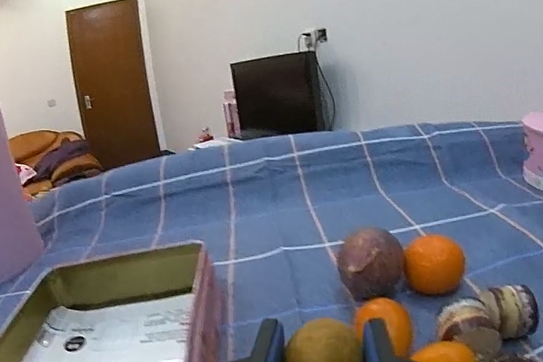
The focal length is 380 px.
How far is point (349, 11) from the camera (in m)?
1.441
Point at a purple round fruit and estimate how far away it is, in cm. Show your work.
Pixel: (371, 254)
Edge pixels: (338, 267), (404, 258)
Apparent span = √((404 − 338)² + (267 − 258)²) = 67 px
True span ≈ 4.5 cm
Distance = focal length × true span ÷ apparent span = 380 × 4.5 ÷ 67 = 25.5 cm
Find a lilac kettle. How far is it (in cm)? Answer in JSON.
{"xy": [10, 235], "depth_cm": 34.2}
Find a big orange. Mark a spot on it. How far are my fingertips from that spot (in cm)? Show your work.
Where the fingertips would meet: pixel (321, 333), depth ≈ 13.1 cm
Big orange: pixel (399, 321), depth ≈ 20.1 cm
Forward = object depth − fingertip depth = 20.1 − 13.1 = 7.0 cm
Right of the fingertips ≈ 4.3 cm
Down from the fingertips ≈ 1.3 cm
Distance = √(forward² + right² + down²) = √(7.0² + 4.3² + 1.3²) = 8.3 cm
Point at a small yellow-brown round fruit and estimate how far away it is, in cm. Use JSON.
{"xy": [324, 354], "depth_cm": 10.6}
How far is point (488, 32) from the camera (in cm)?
101.7
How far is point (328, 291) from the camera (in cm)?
27.7
